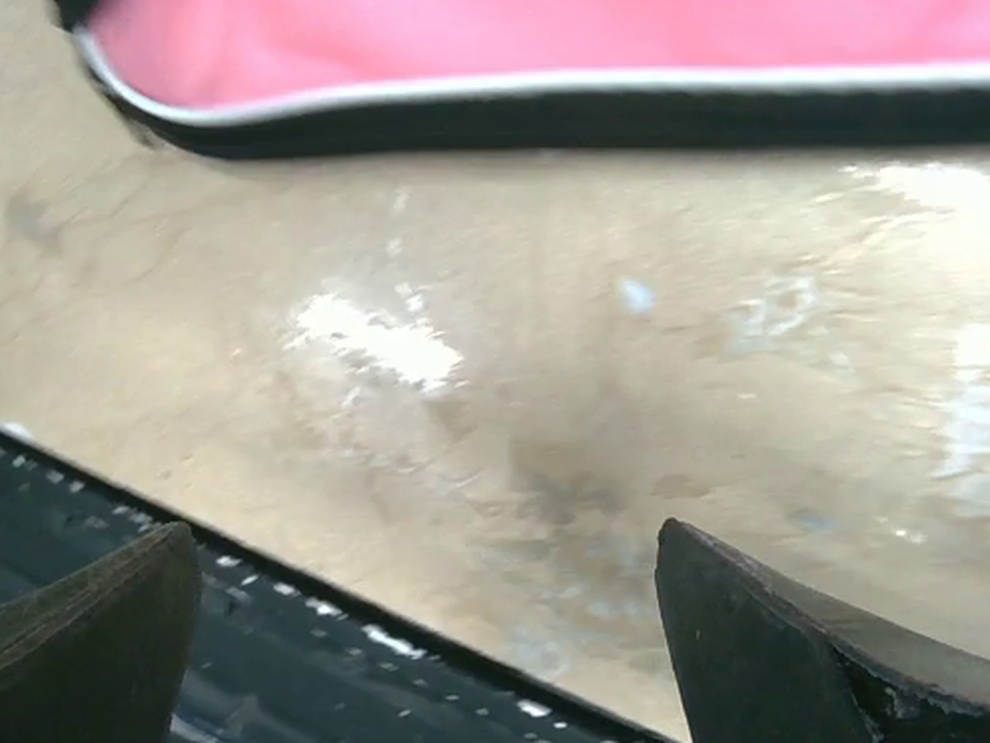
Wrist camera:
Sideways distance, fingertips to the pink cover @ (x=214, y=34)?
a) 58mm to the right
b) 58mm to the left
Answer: b) 58mm to the left
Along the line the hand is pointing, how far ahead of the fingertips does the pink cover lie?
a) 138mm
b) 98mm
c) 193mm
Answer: a) 138mm
